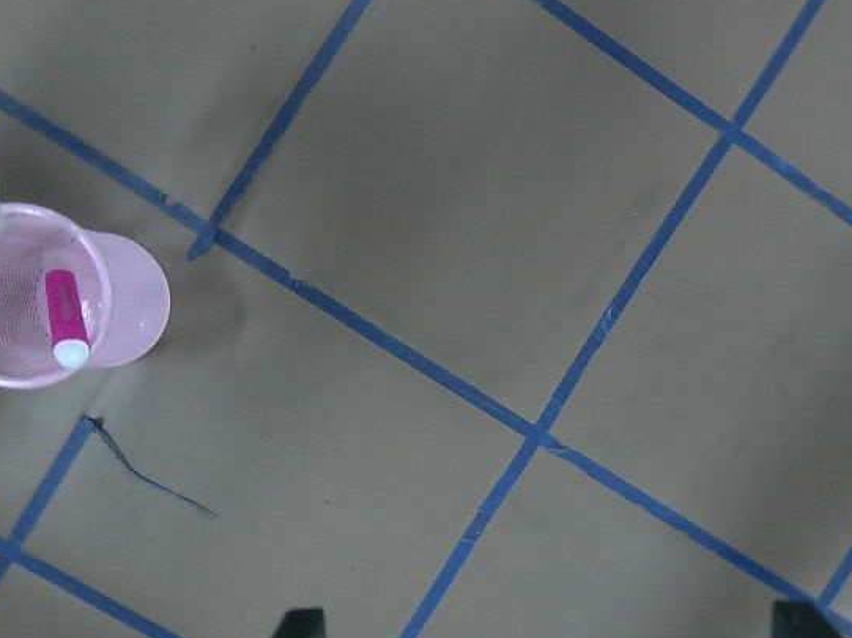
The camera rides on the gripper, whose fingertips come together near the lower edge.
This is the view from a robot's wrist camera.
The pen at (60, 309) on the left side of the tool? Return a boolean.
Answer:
True
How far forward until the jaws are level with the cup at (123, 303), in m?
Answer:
Roughly 0.235 metres
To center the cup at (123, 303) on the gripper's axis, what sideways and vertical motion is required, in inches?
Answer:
Left by 8.1 inches, then up by 2.4 inches
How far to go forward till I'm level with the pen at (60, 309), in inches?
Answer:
Roughly 8.6 inches
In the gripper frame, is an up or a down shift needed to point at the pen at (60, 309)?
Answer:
Up
